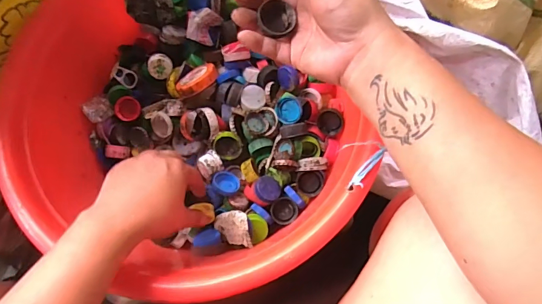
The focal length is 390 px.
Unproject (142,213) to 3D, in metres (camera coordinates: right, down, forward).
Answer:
(-0.106, 0.050, 0.322)

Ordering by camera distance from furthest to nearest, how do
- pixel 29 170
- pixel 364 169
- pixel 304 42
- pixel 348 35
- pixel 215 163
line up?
pixel 215 163, pixel 29 170, pixel 364 169, pixel 304 42, pixel 348 35

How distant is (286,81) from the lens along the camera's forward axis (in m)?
0.46

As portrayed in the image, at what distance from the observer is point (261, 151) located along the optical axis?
458 mm

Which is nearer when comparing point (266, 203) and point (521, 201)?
point (521, 201)

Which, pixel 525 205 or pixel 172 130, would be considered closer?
pixel 525 205

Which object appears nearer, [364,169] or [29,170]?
[364,169]

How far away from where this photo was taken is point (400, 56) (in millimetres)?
253

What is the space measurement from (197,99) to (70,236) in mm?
223

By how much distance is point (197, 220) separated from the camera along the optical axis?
40.3cm

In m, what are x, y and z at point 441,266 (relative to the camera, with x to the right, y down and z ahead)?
(0.132, 0.089, 0.305)

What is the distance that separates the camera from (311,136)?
1.449 ft

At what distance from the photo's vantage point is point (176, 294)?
1.084ft

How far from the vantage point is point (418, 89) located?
0.812 ft

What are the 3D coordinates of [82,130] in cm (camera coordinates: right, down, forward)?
(-23.7, -2.7, 48.9)

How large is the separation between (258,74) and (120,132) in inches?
7.61

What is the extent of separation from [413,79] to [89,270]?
25.8 cm

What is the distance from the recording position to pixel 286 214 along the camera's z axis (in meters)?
0.45

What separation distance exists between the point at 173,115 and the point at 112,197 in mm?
168

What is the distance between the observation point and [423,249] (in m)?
0.32

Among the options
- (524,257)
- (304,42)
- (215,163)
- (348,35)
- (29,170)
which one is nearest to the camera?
(524,257)

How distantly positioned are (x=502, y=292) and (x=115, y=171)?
31.3cm

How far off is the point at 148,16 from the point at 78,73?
0.365 feet
